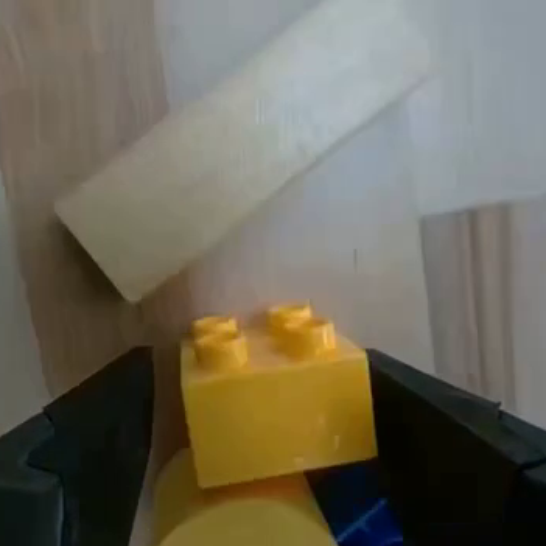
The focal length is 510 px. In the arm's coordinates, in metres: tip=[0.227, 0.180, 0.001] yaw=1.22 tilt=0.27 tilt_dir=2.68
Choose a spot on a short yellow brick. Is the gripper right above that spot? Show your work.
Short yellow brick: at (274, 408)
Where the gripper would land: (260, 368)
Error right in the picture ≈ -0.002 m
Error up in the picture ≈ 0.002 m
Picture right, in the arm's axes = (cos(yaw), sin(yaw)) = (cos(1.22), sin(1.22)) = (0.344, 0.939)
Picture up, in the arm's axes = (-sin(yaw), cos(yaw)) = (-0.939, 0.344)
Move = error right * picture right + error up * picture up = -0.002 * (0.344, 0.939) + 0.002 * (-0.939, 0.344) = (-0.003, -0.001) m
Target = tip + move = (0.227, 0.180) + (-0.003, -0.001) = (0.224, 0.179) m
Length of the move = sqrt((-0.003)^2 + (-0.001)^2) = 0.003 m
Lined up (within 0.02 m)? 0.003 < 0.02, so yes
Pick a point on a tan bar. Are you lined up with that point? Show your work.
Tan bar: at (241, 140)
Where the gripper would land: (260, 368)
Error right in the picture ≈ -0.005 m
Error up in the picture ≈ 0.047 m
Picture right, in the arm's axes = (cos(yaw), sin(yaw)) = (cos(1.22), sin(1.22)) = (0.344, 0.939)
Picture up, in the arm's axes = (-sin(yaw), cos(yaw)) = (-0.939, 0.344)
Move = error right * picture right + error up * picture up = -0.005 * (0.344, 0.939) + 0.047 * (-0.939, 0.344) = (-0.046, 0.011) m
Target = tip + move = (0.227, 0.180) + (-0.046, 0.011) = (0.181, 0.191) m
Length of the move = sqrt((-0.046)^2 + 0.011^2) = 0.047 m
Lined up (within 0.02 m)? 0.047 >= 0.02, so no
